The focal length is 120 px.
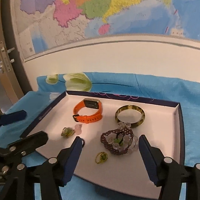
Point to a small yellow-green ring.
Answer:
(101, 157)

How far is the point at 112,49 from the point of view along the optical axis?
0.973ft

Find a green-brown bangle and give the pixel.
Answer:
(129, 116)

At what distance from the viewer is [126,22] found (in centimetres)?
23.5

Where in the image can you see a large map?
(128, 8)

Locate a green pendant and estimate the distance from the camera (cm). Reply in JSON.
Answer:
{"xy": [67, 132], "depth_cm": 21.6}

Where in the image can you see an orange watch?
(88, 113)

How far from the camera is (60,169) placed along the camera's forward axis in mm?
66

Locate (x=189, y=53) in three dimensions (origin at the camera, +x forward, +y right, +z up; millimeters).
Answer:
(200, 211, 120)

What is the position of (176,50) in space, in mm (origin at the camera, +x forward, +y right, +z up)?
(215, 181, 125)

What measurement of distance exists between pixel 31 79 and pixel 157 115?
0.66 meters

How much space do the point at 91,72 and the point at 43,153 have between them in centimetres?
26.6

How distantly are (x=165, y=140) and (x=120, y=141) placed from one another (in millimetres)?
80

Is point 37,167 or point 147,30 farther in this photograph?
point 147,30

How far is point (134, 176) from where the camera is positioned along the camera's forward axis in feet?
0.43

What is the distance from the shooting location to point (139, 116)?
22.5 cm

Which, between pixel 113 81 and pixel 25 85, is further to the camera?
pixel 25 85

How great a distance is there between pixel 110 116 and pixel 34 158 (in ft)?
0.61

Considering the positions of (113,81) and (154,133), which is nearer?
(154,133)

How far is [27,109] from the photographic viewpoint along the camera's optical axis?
0.34 meters

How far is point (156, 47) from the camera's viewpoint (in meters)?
0.24

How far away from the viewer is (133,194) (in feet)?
0.36
